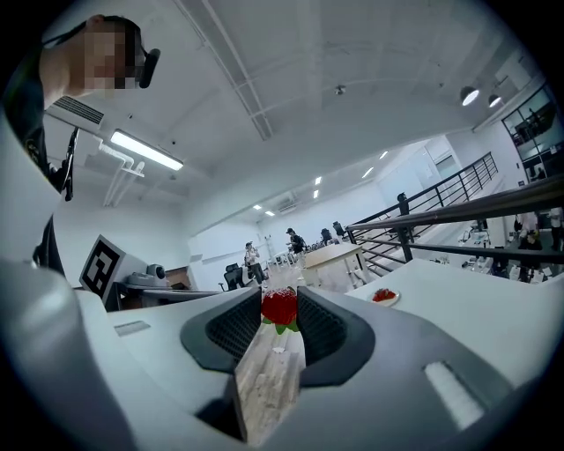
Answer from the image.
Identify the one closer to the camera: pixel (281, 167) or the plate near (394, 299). The plate near (394, 299)
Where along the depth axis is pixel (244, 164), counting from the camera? 289.6 centimeters
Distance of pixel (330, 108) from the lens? 245.2 centimeters
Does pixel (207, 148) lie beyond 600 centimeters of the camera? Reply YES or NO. NO
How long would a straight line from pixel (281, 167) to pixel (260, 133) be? 89.9 centimeters
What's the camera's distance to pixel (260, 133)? 253.6 centimeters
